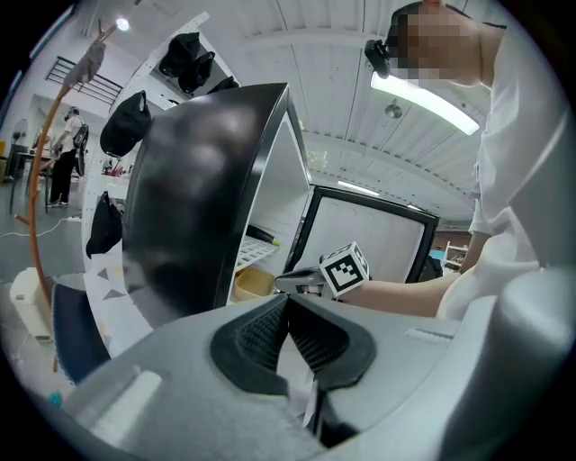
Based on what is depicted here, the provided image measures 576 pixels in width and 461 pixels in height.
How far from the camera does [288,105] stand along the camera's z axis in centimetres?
12.9

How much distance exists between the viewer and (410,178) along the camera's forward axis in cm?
247.9

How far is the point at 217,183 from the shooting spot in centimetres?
12.5

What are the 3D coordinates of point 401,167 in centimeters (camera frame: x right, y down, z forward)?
(234.1, -124.9, 217.0)

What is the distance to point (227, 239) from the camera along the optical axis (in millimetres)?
124

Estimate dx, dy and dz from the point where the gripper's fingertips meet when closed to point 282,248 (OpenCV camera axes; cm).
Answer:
(-3.0, 2.5, 40.8)

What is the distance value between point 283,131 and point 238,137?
79 millimetres

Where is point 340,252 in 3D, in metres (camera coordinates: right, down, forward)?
(0.092, 0.042, 0.227)

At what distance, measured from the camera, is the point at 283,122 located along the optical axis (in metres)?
0.148

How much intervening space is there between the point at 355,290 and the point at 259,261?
399 mm

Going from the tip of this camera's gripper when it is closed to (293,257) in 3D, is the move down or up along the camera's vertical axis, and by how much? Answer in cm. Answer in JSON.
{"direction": "down", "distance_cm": 5.3}

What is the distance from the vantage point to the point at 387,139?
1822mm

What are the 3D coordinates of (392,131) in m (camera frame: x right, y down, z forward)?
(1.694, -1.579, 1.581)

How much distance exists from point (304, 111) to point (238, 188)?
274.6 centimetres

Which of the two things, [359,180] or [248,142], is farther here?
[359,180]

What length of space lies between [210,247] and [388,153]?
3.352 m

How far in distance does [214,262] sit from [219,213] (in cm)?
5.0

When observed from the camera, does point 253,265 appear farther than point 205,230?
Yes

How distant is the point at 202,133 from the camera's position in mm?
131

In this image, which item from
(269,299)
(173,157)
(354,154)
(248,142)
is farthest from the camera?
(354,154)

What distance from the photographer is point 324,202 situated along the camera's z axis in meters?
0.462

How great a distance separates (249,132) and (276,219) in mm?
407

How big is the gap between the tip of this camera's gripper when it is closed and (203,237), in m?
0.108

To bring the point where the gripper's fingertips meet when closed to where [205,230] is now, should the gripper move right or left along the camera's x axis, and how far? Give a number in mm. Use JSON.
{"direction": "left", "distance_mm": 94}

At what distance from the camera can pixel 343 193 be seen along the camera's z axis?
1.411 feet

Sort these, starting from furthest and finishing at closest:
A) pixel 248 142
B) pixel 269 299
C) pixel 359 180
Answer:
1. pixel 359 180
2. pixel 248 142
3. pixel 269 299

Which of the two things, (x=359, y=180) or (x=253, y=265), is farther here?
(x=359, y=180)
